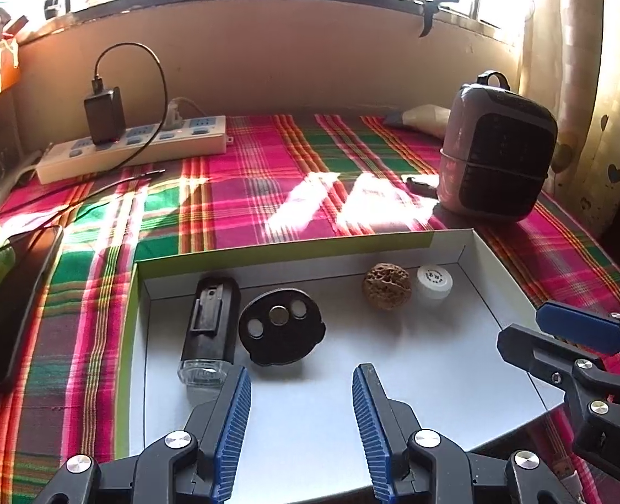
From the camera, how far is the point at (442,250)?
about 9.7 in

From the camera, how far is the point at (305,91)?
about 20.3 in

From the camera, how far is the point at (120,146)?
about 13.7 in

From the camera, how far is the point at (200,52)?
about 17.2 in

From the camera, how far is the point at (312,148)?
about 16.1 in

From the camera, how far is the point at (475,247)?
about 9.4 in

